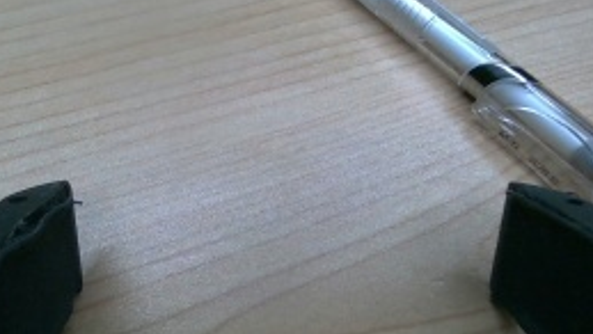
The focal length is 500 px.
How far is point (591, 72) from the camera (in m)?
0.128
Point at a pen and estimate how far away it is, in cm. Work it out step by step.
Position in the image: (573, 156)
Edge pixels: (477, 113), (515, 65)
Size in pixels = sqrt((515 - 477)**2 + (113 - 65)**2) = 61 px
Real size ~ 1.4 cm
Distance from the camera = focal length * real size / size in pixels = 500 * 1.4 / 61 = 11.5 cm
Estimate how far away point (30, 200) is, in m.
0.081
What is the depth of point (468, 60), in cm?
12.0
